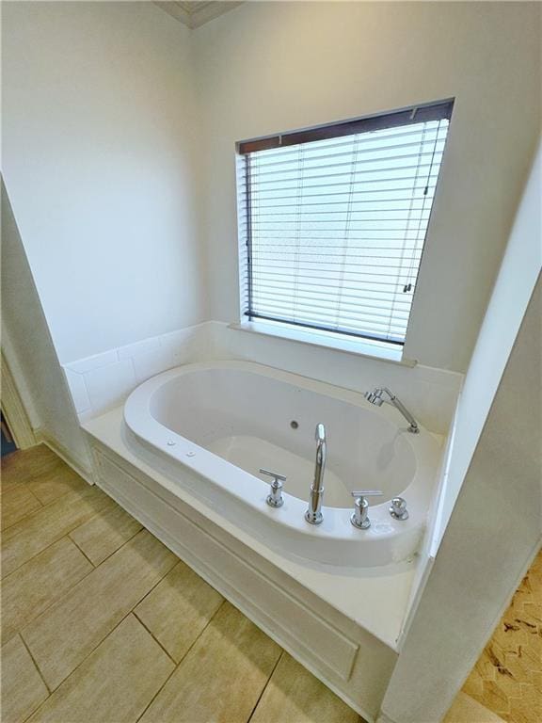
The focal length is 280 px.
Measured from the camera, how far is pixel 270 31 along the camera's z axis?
1334 mm

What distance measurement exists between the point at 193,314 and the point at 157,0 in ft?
5.13

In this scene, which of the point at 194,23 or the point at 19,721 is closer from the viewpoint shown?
the point at 19,721

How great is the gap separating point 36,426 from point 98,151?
1878 millimetres

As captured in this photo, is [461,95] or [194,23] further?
[194,23]

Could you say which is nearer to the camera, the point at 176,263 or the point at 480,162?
the point at 480,162

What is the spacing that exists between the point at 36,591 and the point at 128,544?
0.37 metres

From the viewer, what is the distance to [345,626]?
2.77 ft

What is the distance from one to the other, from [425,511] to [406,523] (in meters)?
0.10

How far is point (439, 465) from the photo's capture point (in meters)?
1.17

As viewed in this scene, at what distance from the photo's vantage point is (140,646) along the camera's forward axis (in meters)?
1.08

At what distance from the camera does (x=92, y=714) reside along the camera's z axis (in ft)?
3.04

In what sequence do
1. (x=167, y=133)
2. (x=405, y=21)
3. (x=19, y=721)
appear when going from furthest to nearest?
(x=167, y=133) > (x=405, y=21) > (x=19, y=721)

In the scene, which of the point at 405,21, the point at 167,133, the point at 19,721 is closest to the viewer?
the point at 19,721

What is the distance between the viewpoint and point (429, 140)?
1222mm

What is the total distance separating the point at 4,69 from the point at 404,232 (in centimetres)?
175

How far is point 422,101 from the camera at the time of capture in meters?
1.14

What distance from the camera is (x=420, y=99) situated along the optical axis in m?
1.14

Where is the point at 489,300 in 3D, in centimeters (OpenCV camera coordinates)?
(89, -25, 116)

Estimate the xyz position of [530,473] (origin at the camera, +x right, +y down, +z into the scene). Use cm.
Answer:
(41, 18, 45)

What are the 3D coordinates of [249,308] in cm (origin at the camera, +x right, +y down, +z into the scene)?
(-15, -39, 207)

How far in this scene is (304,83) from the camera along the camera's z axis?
52.3 inches

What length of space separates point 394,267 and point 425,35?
84 centimetres
